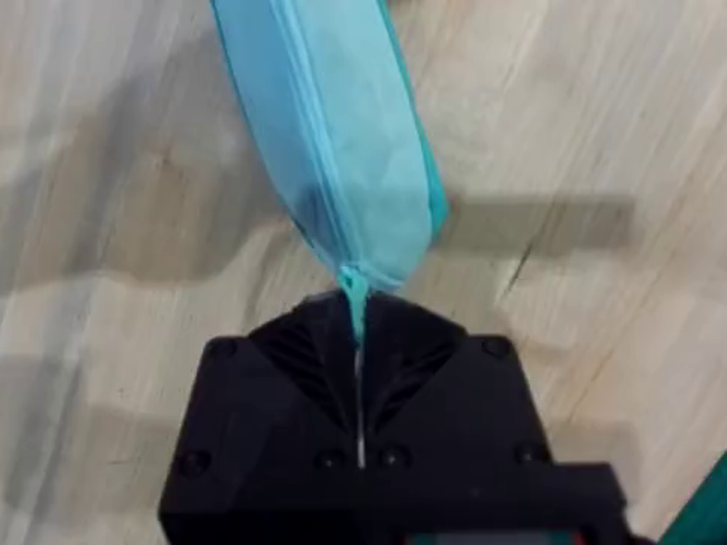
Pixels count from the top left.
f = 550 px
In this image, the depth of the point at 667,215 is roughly 11.6 inches.
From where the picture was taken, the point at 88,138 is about 12.7 inches away.
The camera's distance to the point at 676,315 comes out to 12.0 inches.
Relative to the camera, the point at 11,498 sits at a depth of 15.1 inches.
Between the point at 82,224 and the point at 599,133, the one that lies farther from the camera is the point at 82,224.
